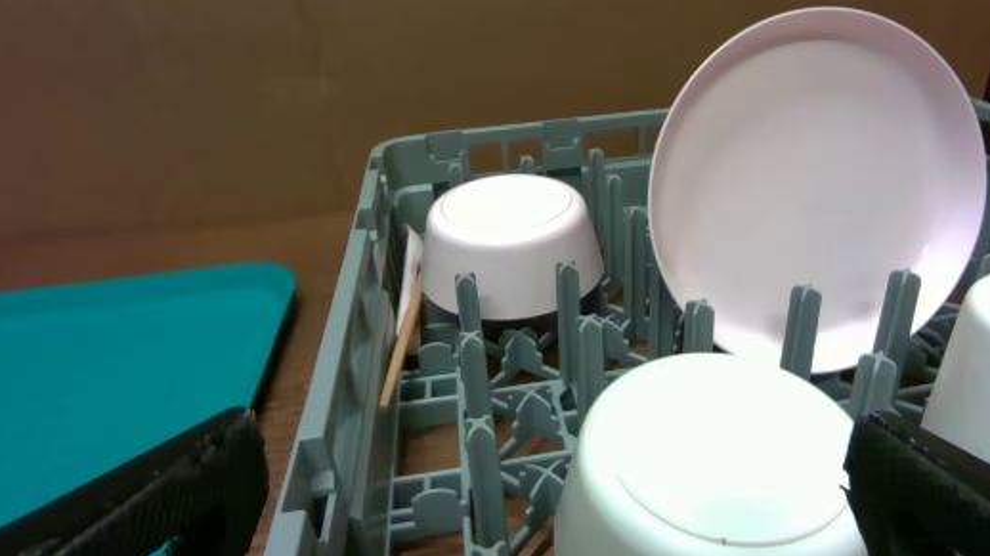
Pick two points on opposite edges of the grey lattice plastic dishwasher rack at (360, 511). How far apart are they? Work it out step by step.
Physical span ≈ 17.1 cm
Opposite edges: (323, 336), (711, 336)
Apparent span = 711 − 323 = 388 px
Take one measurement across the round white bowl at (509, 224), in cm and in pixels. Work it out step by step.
Physical span ≈ 10.3 cm
Opposite edges: (425, 247), (599, 247)
Apparent span = 599 − 425 = 174 px
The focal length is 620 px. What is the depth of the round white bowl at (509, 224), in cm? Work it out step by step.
Depth = focal length × physical span / apparent span = 620 × 10.3 / 174 = 36.7 cm
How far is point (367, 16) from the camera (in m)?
0.541
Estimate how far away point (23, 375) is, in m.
0.412
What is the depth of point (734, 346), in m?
0.314
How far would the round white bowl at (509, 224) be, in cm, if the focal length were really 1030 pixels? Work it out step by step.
Depth = focal length × physical span / apparent span = 1030 × 10.3 / 174 = 61.0 cm
